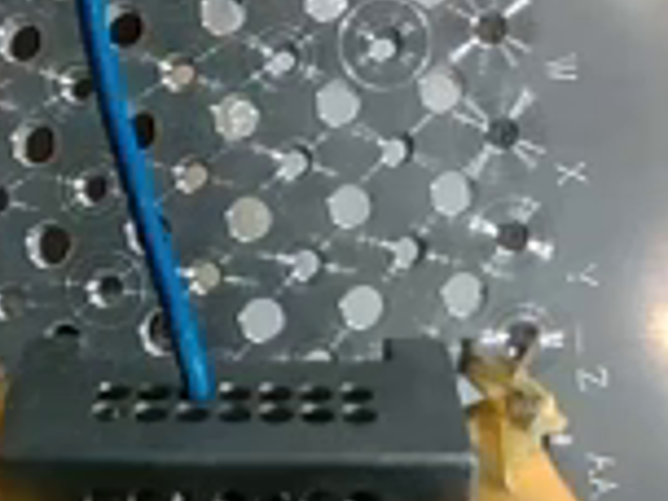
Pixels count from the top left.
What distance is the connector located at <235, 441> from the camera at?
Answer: About 11.7 centimetres.
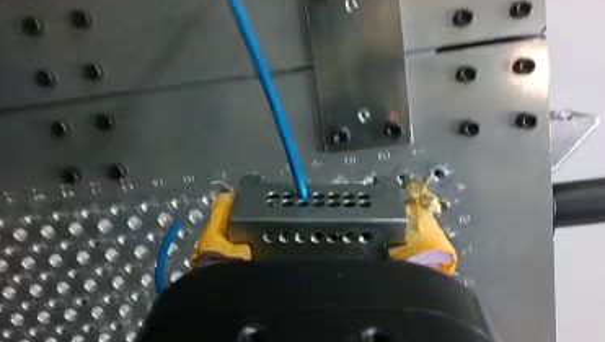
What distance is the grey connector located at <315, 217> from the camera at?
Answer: About 11.8 centimetres.
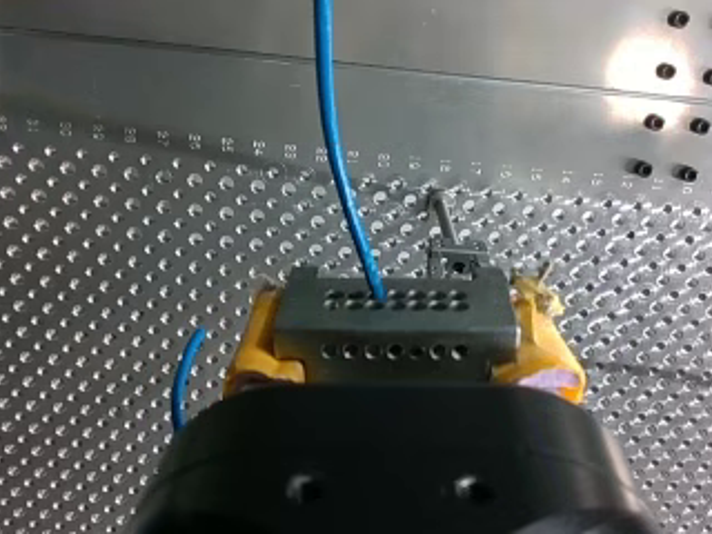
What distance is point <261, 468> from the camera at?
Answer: About 7.6 centimetres.
